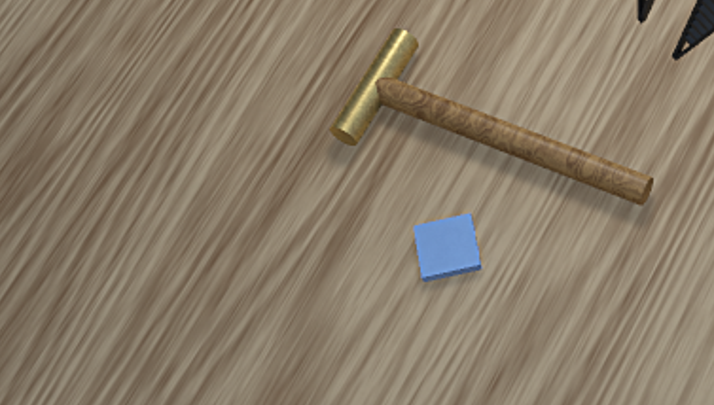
How far is the hammer located at column 474, row 125 from where the picture was taken?

~1.101 m

Tell me how far into the scene the tile located at column 447, row 246 sits, measured from the camera.

~1.069 m

Point column 165, row 103 is how far from the camera?

~1.218 m

So is point column 491, row 137 further from the camera than 2 m, would you say? (yes/no)

no

Looking at this photo, what's the depth of point column 459, row 48?

~1.172 m

how about point column 281, row 25, is it farther than 2.2 m from the camera
(yes/no)

no

What's the z-distance of point column 400, row 110 from the camera?

~1.139 m

